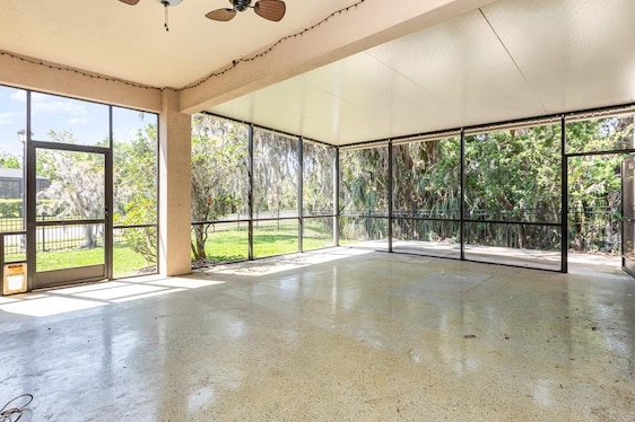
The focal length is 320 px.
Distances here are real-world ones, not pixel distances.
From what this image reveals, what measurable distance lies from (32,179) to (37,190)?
156mm

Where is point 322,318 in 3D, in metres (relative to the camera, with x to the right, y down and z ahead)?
(0.06, 1.17, 3.55)

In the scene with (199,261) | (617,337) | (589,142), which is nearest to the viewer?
(617,337)

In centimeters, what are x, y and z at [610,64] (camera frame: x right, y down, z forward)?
(351, -175, 379)

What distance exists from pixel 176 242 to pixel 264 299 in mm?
2268

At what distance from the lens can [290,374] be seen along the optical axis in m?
2.41

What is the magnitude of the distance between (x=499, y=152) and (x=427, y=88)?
17.9 feet

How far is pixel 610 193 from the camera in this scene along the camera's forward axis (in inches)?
291

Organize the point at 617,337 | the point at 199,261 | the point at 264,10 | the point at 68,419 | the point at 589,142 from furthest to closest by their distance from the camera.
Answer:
the point at 589,142
the point at 199,261
the point at 617,337
the point at 264,10
the point at 68,419

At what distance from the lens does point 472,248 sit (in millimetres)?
8283

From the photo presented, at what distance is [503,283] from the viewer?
5001 mm

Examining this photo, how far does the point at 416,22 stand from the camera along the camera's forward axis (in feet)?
8.41

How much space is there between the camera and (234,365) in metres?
2.55

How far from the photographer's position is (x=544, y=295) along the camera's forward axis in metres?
4.39

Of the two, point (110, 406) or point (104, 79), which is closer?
point (110, 406)

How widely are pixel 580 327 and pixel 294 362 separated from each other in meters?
2.91

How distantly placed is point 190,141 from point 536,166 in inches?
331

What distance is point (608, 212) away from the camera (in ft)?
24.0

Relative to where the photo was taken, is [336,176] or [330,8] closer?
[330,8]

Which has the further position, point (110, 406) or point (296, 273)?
point (296, 273)

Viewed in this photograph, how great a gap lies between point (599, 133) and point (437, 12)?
345 inches

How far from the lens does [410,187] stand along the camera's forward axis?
1023 cm

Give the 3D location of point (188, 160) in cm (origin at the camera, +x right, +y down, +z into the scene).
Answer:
(-227, -89, 567)
